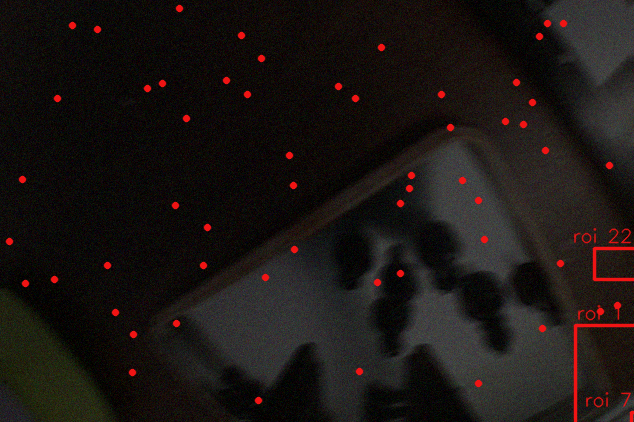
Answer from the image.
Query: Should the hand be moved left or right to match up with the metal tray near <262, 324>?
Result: left
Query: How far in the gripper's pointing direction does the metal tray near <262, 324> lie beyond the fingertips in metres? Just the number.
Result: 0.045
